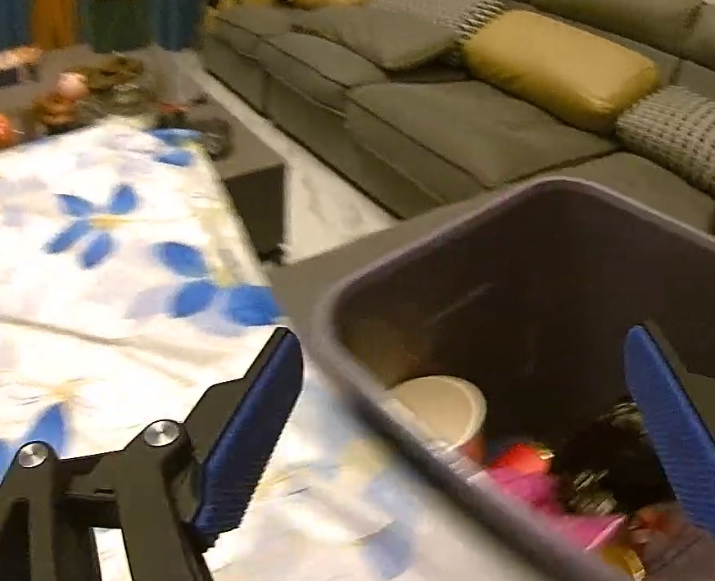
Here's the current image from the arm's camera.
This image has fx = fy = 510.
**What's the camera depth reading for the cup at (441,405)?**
The cup at (441,405) appears at a camera distance of 1.0 feet.

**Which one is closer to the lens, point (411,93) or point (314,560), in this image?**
Of point (411,93) and point (314,560), the lower depth value goes to point (314,560).

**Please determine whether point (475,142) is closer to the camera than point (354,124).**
yes

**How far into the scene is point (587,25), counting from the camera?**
Relative to the camera, point (587,25) sits at a depth of 4.9 feet.

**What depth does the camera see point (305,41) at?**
The z-distance from the camera to point (305,41) is 5.7 feet.

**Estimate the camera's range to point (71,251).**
In this image, the depth of point (71,251) is roughly 1.1 feet.

